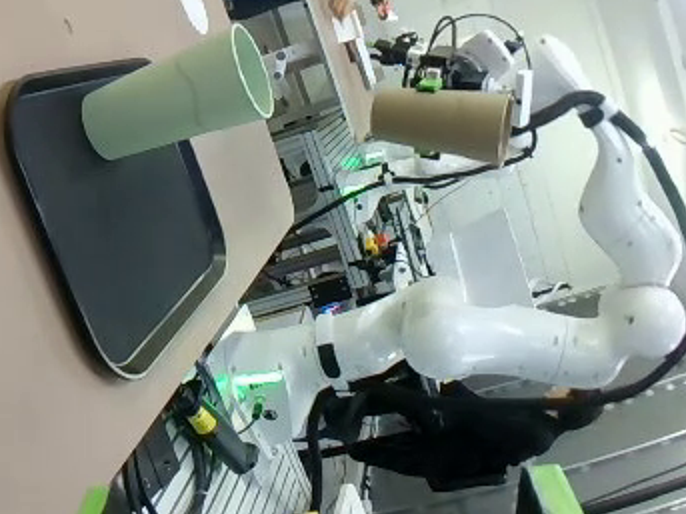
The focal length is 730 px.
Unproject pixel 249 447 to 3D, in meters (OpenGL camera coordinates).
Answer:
(-0.134, -0.277, -1.024)

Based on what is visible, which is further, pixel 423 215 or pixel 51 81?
pixel 423 215

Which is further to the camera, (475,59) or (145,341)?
(475,59)

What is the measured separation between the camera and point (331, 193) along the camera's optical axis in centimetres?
249.8

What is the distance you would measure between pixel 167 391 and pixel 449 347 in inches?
19.68

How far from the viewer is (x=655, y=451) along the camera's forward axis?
12.881ft

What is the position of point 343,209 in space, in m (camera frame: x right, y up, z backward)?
(0.001, 0.166, -2.507)

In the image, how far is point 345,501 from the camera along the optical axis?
131.9cm

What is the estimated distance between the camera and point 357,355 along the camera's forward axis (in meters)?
1.10

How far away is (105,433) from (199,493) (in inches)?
17.21

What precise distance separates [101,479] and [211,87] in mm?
323

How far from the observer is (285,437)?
45.60 inches

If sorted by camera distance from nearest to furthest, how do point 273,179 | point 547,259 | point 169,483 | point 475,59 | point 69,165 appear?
1. point 69,165
2. point 169,483
3. point 475,59
4. point 273,179
5. point 547,259

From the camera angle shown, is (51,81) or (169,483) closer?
(51,81)

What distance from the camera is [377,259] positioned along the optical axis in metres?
2.68

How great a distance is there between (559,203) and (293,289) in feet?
9.13

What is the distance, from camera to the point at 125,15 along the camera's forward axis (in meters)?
0.76

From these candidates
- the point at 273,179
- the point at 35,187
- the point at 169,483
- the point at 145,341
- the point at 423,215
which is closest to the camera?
the point at 35,187

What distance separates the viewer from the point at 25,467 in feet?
1.40

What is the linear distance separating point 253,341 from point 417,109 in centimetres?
50.2

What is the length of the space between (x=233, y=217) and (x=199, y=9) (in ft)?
1.10

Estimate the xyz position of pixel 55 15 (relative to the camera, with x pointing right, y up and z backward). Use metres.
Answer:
(-0.264, 0.223, -0.605)

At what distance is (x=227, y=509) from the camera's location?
0.99m
